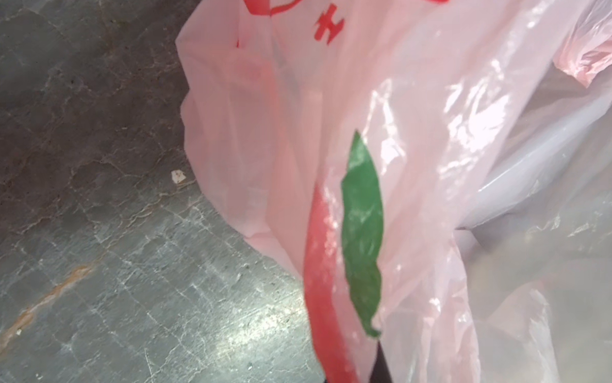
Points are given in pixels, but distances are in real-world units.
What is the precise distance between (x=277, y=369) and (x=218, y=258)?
74 millimetres

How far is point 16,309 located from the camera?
213 millimetres

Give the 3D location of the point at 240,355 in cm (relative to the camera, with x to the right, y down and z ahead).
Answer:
(-3.6, 8.9, 22.7)

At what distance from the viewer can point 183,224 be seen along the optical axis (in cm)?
21.4

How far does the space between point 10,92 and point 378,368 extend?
0.220 m

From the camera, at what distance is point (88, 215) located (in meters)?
0.209

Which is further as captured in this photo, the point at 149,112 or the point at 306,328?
the point at 306,328

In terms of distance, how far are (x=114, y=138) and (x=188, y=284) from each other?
86mm

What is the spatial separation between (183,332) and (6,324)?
0.085 metres

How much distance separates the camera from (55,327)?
21.6cm

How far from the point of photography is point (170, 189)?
0.210 m

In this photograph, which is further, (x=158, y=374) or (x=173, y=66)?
(x=158, y=374)

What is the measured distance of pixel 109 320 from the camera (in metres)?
0.218

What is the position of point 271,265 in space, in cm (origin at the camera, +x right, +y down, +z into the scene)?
(-1.8, 4.0, 22.1)

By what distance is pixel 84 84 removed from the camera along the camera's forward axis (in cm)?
19.9

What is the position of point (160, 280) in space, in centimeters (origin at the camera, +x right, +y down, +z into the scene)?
(-7.9, 4.5, 21.7)

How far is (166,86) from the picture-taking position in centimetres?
20.2

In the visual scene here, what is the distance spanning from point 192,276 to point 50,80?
0.122m

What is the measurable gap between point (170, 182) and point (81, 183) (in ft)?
0.142

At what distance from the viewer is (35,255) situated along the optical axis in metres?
0.210

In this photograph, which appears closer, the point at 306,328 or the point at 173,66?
the point at 173,66
